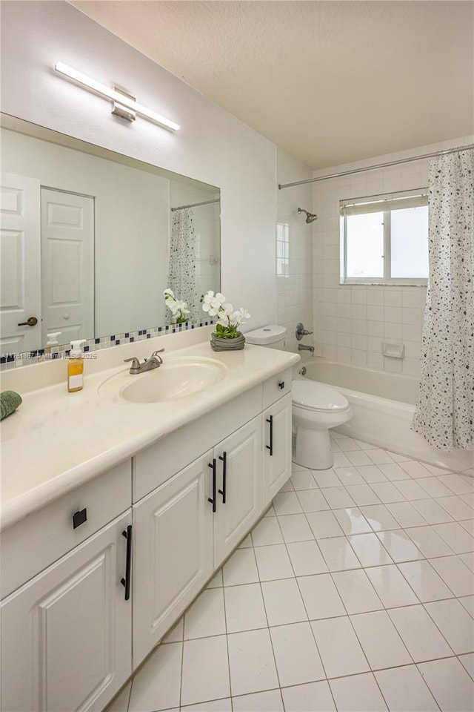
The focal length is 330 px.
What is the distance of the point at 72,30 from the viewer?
1.22 meters

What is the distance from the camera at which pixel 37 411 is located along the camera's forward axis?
3.30 ft

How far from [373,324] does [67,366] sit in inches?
102

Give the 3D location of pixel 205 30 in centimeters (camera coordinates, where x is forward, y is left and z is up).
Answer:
(138, 13, 134)

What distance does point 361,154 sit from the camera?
109 inches

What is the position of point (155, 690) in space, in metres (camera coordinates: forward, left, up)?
(1.02, 0.25, -1.03)

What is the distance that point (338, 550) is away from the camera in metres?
1.54

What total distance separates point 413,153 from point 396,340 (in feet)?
4.91

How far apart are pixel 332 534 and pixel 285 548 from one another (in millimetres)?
258

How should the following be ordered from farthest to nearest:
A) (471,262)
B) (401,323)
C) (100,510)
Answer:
(401,323), (471,262), (100,510)

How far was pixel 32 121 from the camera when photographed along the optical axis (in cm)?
113

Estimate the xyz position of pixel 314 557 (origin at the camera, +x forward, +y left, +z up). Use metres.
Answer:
(1.51, -0.35, -0.91)

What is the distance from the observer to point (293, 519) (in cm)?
174

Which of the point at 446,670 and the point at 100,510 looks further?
the point at 446,670

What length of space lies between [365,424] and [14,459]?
230 cm

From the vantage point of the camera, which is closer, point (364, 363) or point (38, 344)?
point (38, 344)

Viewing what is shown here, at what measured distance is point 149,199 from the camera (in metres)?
1.58

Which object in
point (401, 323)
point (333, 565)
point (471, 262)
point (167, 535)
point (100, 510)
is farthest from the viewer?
point (401, 323)

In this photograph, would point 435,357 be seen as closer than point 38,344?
No

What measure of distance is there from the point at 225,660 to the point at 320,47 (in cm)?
244

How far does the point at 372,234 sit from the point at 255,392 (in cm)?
231

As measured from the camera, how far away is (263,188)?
239 centimetres

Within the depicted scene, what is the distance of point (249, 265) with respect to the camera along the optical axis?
90.0 inches
